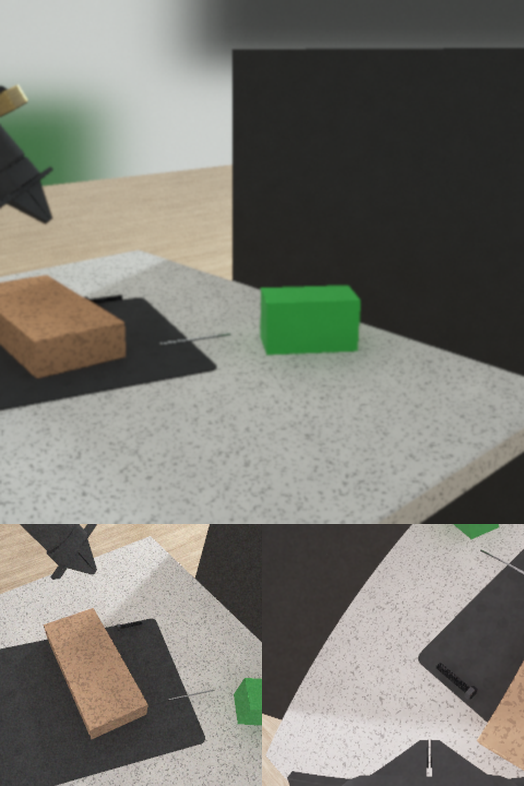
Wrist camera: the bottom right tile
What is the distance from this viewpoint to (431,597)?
0.30 metres

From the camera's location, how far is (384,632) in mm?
307

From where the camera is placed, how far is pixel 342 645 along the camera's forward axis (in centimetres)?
32.6

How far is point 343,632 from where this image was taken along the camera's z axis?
33.5 cm

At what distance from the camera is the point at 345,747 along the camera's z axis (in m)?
0.26

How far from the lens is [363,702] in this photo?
0.28 meters

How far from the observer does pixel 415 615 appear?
30.0 centimetres

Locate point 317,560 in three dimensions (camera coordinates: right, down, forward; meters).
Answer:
(-0.172, -0.211, 0.507)

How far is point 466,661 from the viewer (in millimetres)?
247

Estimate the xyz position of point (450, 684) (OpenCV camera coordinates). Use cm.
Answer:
(5.8, 3.0, 24.3)

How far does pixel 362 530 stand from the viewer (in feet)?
1.87
